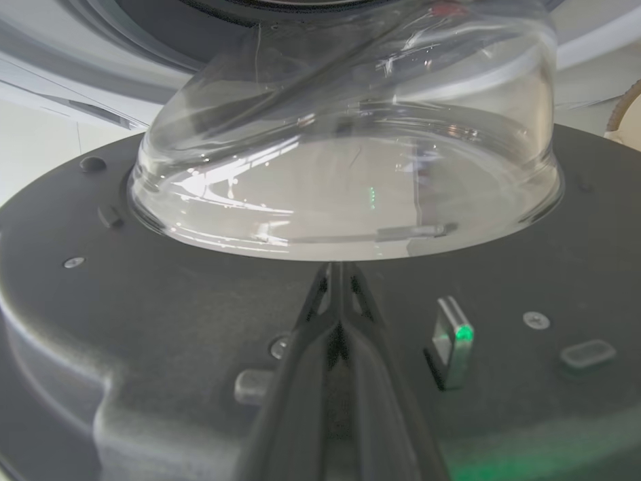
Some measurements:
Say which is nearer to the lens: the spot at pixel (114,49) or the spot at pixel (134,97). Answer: spot at pixel (114,49)
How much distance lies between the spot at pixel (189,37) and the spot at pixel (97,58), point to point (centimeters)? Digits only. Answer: 8.5
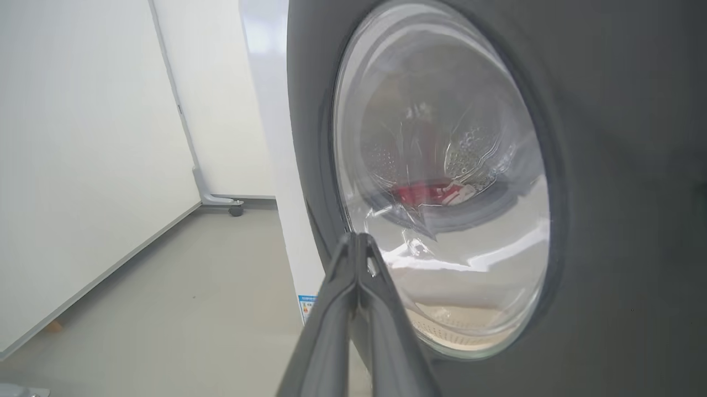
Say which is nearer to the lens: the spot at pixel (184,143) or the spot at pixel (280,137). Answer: spot at pixel (280,137)
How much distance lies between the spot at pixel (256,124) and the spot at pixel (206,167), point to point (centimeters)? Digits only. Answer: 30.9
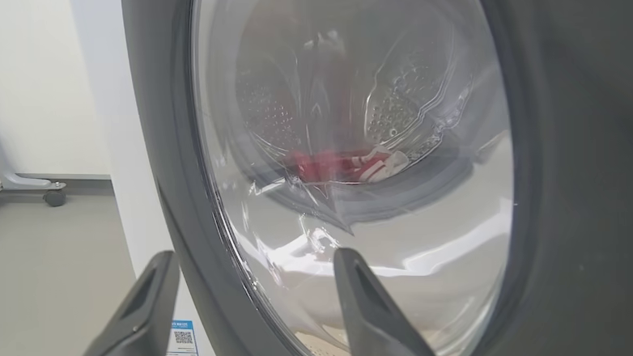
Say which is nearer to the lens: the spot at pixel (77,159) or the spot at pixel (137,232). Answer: spot at pixel (137,232)
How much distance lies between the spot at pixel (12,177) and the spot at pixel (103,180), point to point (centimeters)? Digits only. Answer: 26.4
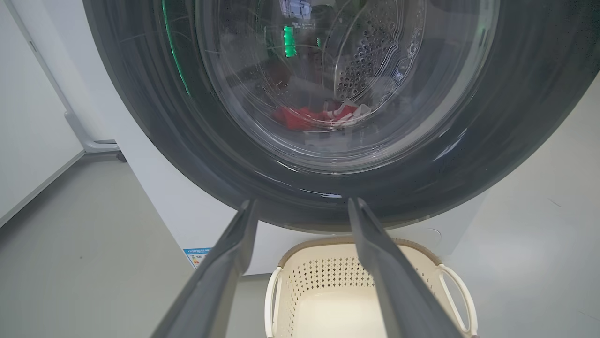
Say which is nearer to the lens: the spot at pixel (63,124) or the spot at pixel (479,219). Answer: spot at pixel (479,219)
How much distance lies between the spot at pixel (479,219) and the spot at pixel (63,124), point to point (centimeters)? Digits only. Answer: 148.3
